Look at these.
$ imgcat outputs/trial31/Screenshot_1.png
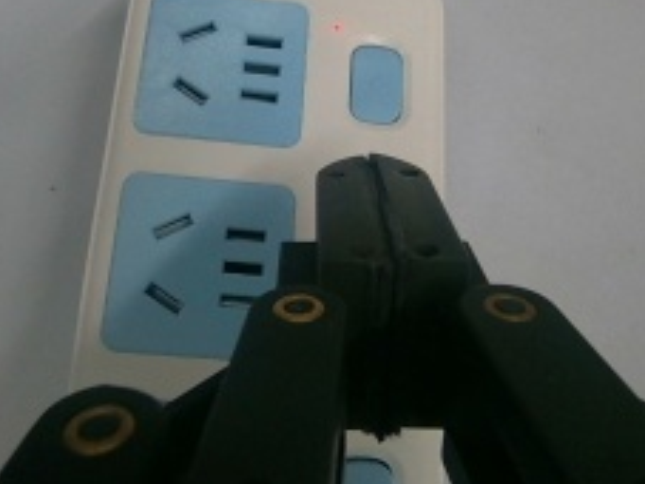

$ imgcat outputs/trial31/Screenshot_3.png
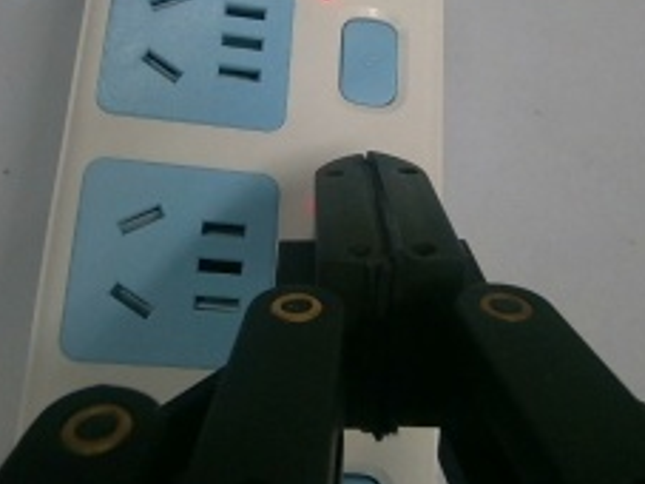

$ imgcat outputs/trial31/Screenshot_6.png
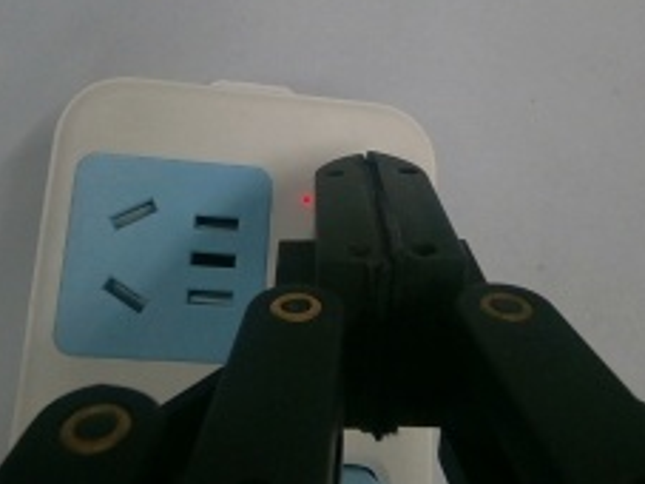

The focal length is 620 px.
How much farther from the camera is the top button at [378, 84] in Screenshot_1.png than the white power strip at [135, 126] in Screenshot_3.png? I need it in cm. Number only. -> 2.6
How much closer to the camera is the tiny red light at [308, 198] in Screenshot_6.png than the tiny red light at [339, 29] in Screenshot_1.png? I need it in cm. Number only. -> 2.5
